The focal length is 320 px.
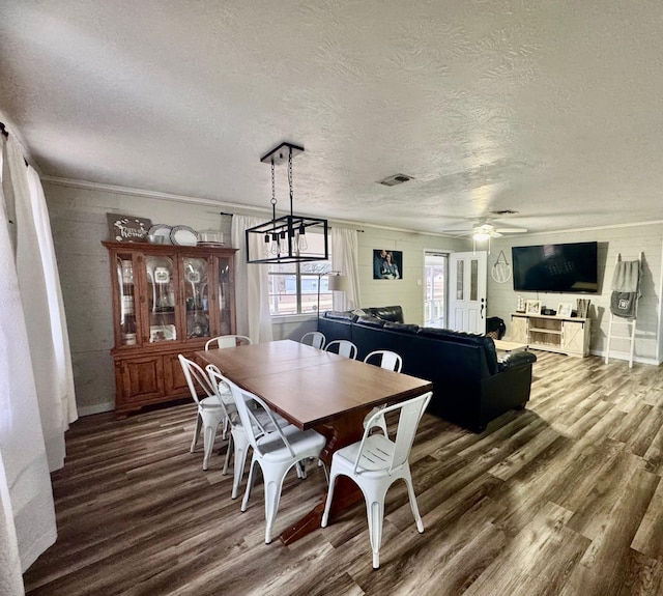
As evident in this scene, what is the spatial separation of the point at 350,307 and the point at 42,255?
4111 millimetres

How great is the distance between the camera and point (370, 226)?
5.96 metres

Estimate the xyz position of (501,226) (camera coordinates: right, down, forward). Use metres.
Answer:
(3.22, -1.35, 5.95)

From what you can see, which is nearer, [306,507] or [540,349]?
[306,507]

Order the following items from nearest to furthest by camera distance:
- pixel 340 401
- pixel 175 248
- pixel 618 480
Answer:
pixel 340 401 → pixel 618 480 → pixel 175 248

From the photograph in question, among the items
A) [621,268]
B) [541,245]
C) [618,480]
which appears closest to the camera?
[618,480]

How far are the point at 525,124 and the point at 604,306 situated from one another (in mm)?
5669

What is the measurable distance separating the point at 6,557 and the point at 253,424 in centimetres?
118

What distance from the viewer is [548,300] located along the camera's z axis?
665 cm

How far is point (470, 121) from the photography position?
80.3 inches

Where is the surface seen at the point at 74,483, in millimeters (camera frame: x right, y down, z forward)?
(-1919, 1382, 2350)

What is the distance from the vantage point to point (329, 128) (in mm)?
2123

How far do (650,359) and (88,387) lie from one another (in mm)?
8517

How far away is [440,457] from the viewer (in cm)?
269

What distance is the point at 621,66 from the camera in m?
1.47

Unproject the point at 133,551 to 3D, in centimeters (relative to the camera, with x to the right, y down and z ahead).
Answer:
(-112, 143, 177)

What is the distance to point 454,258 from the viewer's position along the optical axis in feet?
24.0

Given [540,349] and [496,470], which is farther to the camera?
[540,349]

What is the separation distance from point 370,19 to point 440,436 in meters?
3.16

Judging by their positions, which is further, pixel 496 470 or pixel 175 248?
pixel 175 248

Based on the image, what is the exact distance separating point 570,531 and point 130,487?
9.67 feet

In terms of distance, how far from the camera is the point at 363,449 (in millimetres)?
1854

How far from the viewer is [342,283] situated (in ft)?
15.9
